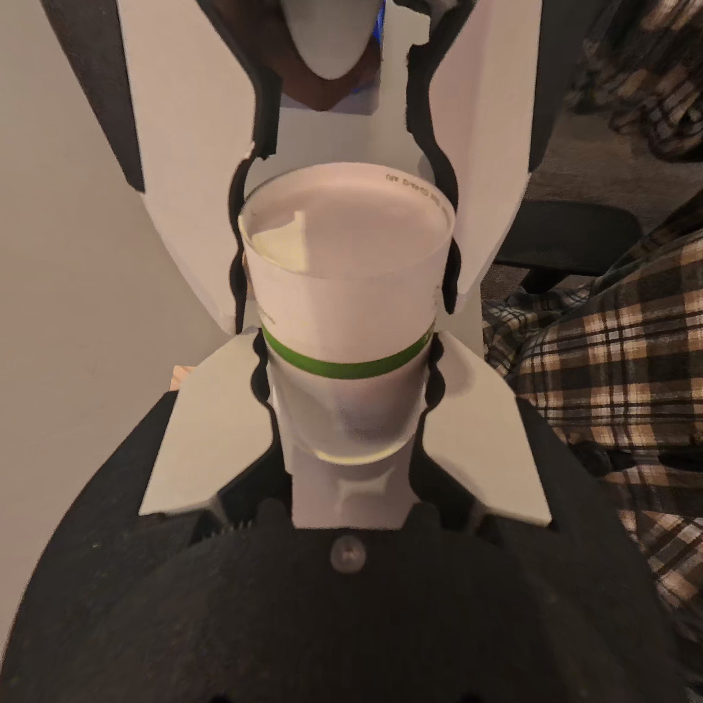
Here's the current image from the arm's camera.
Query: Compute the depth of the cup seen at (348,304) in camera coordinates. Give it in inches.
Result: It's 3.0 inches away.
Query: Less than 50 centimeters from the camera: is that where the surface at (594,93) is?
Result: Yep
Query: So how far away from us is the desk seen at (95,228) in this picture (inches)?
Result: 11.0 inches.
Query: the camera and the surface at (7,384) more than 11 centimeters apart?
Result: Yep
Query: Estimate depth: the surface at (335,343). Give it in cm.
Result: It's 8.8 centimeters away.
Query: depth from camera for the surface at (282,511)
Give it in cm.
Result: 5.8 centimeters from the camera.
